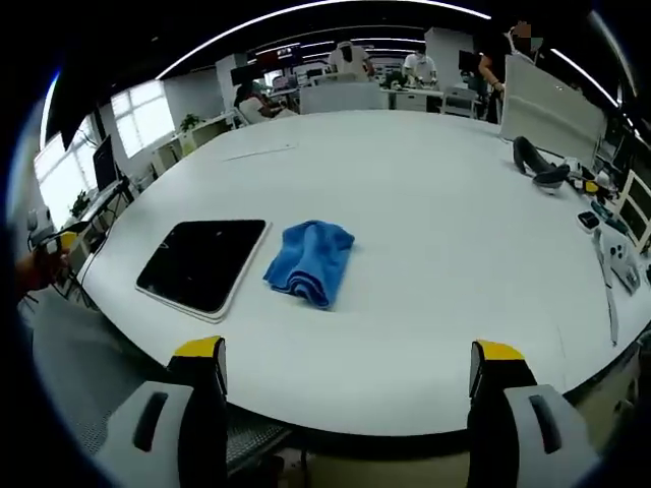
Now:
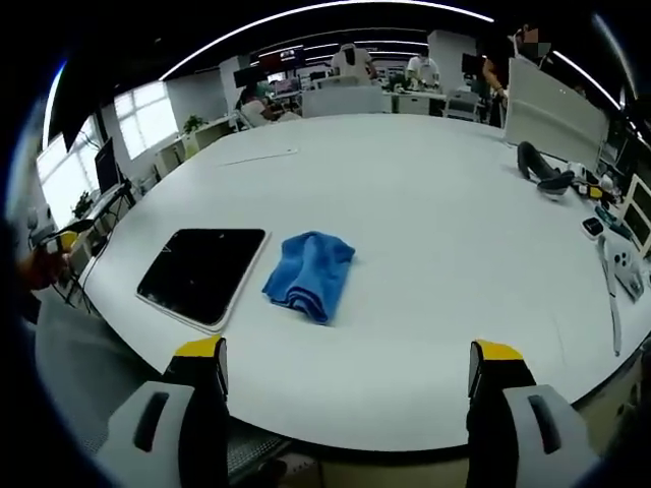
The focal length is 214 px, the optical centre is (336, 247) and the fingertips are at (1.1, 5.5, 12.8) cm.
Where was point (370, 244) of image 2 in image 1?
[370, 232]
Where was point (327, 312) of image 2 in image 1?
[328, 296]
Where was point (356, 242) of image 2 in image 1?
[355, 231]
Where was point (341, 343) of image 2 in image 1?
[341, 330]
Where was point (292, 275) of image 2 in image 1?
[293, 262]
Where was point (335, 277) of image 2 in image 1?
[335, 263]
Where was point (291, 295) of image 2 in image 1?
[292, 280]
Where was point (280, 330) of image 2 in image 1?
[281, 318]
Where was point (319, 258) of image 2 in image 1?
[320, 245]
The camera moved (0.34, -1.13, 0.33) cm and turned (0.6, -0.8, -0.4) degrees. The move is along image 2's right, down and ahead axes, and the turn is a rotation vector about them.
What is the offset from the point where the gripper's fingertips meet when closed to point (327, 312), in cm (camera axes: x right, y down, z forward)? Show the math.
In image 1: (328, 296)
Lens distortion: small
Without the rotation = (328, 296) rotated by (-0.6, 0.8, 0.4) degrees = (331, 298)
Disparity in y = 298 − 312 = -14 px
Pixels from centre = 298 − 247 = 51 px
Depth = (focal length × move down − pixels from centre × move ahead) ÷ disparity = (214 × (-1.13) − 51 × 0.33) ÷ (-14) = (-241.82 − 16.83) ÷ (-14) = -258.65 ÷ (-14) = 18.5 cm
Right of the camera ≈ -0.8 cm
Down from the camera ≈ 5.8 cm
From the fingertips = (right, down, depth) − fingertips = (-0.8, 5.8, 18.5) − (1.1, 5.5, 12.8) = (-1.9, 0.3, 5.7) cm
Between the fingers? no
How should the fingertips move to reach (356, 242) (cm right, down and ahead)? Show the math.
In image 1: (355, 231)
Lens distortion: small
Without the rotation = (355, 231) rotated by (-0.6, 0.8, 0.4) degrees = (358, 233)
Disparity in y = 233 − 242 = -9 px, too small to triangulate
Depth by eye ≈ 26.3 cm
Right of the camera = (x − centre x) × depth ÷ focal length = (356 − 336) × 26.3 ÷ 214 = 2.5 cm
Down from the camera = (y − centre y) × depth ÷ focal length = (242 − 247) × 26.3 ÷ 214 = -0.6 cm
From the fingertips = (right, down, depth) − fingertips = (2.5, -0.6, 26.3) − (1.1, 5.5, 12.8) = (1.4, -6.1, 13.5) cm
Between the fingers? no
